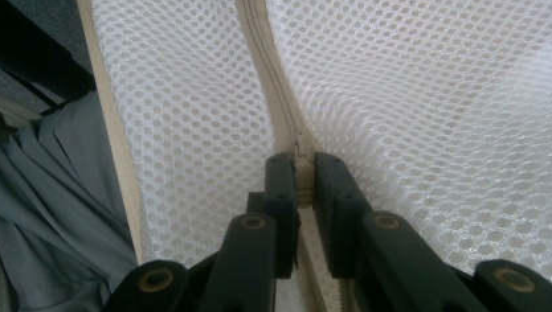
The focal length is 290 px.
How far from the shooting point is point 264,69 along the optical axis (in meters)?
0.108

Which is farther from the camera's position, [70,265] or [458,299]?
[70,265]

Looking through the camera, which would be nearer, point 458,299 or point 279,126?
point 458,299

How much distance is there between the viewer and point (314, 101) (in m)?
0.105

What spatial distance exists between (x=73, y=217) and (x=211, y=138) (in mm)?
164

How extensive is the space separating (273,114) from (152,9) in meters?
0.062

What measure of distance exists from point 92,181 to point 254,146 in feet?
0.545

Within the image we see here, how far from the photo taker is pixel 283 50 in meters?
0.112

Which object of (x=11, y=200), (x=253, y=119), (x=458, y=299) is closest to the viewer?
(x=458, y=299)

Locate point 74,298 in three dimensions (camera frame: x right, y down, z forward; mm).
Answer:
(-128, 91, 180)

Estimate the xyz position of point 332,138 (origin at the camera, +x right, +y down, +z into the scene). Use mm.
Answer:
(20, -6, 102)

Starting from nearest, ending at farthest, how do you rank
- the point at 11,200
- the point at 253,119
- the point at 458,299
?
1. the point at 458,299
2. the point at 253,119
3. the point at 11,200

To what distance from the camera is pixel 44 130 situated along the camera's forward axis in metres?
0.221

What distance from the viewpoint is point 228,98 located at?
0.102 meters

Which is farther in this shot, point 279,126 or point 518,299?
point 279,126

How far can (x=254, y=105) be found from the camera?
0.102 m

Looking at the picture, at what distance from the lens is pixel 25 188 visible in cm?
20.2

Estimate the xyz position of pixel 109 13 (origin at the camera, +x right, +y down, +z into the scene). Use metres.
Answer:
(-0.065, -0.055, 0.110)

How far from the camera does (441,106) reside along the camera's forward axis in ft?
0.337

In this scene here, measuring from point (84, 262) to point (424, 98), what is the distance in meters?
0.232

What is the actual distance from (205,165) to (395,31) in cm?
9.2

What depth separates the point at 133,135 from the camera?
99 millimetres

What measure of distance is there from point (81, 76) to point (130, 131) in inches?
12.27
